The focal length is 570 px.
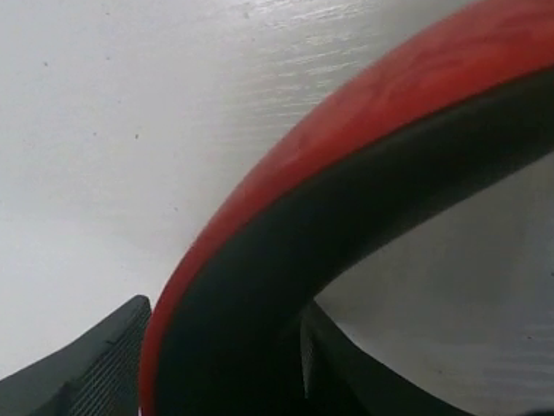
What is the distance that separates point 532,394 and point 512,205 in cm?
5.1

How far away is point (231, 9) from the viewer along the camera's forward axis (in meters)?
0.118

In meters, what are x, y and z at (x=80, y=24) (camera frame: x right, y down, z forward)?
(-0.046, -0.043, 0.135)

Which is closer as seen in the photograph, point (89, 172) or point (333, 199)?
point (333, 199)

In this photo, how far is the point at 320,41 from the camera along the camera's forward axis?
113 millimetres

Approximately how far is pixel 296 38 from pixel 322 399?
6.9cm

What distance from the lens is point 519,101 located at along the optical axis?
2.58 inches

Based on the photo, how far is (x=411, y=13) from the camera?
104 mm

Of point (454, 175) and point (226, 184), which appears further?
point (226, 184)

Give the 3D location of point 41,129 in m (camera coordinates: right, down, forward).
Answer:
(-0.066, -0.022, 0.158)

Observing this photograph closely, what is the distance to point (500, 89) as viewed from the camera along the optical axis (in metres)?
0.066

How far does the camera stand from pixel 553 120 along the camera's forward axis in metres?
0.066

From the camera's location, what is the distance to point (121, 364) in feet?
0.361

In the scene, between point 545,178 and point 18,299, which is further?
point 18,299

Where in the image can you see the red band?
(433, 45)

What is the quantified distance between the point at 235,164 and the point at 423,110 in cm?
7.2

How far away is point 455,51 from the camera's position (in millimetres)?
71
